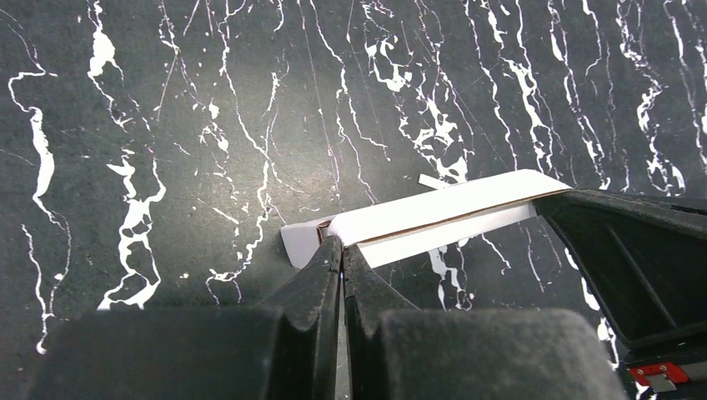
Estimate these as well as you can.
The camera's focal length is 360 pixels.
I'd like to know which is nearer the camera: the point at 428,47 or the point at 195,283.

I'd say the point at 195,283.

Is the point at 435,244 at a shallower depth than the point at 257,247? Write 1 for yes and 0 for no.

1

Tell me how far into the scene the point at 19,272 sits, measured from the camera. No need to be exact.

That's 18 centimeters.

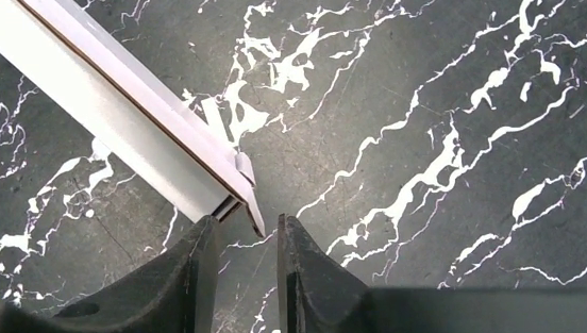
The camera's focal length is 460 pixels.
I'd like to know which is nearer the camera: the point at 187,194 or the point at 72,210.

I'd say the point at 187,194.

Is the point at 544,247 at a shallower depth than the point at 134,45? Write 1 for yes and 0 for no.

0

Tell me how far into the scene the point at 237,217 sits, measured from the camera. No need to be exact.

That's 25 centimeters.

